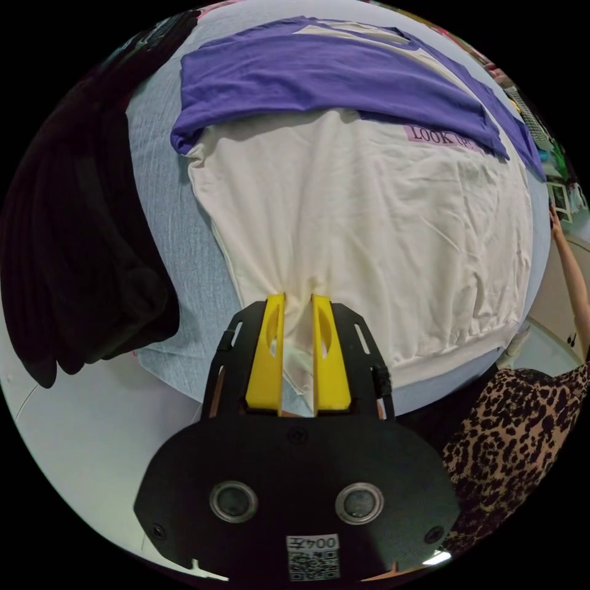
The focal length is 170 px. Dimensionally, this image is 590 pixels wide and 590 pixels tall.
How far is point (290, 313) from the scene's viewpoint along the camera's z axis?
7.36 inches

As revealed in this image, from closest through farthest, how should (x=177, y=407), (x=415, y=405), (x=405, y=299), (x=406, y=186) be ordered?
1. (x=406, y=186)
2. (x=405, y=299)
3. (x=415, y=405)
4. (x=177, y=407)

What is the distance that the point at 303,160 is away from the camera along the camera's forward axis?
0.437ft

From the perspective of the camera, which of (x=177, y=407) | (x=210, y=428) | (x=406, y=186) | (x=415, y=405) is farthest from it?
(x=177, y=407)

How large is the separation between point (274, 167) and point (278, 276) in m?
0.11

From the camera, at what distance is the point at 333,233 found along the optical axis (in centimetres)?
15.6

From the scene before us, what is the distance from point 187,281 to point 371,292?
20.8cm

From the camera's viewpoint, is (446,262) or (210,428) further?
(446,262)

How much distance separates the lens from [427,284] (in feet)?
0.56

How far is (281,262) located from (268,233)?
0.03 m

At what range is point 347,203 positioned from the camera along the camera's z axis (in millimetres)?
145

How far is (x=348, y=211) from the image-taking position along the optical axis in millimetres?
148

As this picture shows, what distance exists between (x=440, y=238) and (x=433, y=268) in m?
0.04

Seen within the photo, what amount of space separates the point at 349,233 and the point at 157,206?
0.734 feet

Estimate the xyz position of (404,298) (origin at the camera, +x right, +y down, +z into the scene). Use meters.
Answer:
(0.124, -0.002, 0.178)

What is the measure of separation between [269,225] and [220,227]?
5.0cm

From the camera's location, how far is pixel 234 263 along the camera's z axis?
0.17 m

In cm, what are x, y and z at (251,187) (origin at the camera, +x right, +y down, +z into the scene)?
(-4.4, -10.8, 14.4)

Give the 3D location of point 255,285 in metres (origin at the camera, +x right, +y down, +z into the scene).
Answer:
(-0.042, -0.015, 0.176)

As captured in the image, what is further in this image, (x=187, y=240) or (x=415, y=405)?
(x=415, y=405)

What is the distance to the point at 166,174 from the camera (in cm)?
13.6

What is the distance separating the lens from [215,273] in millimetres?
178
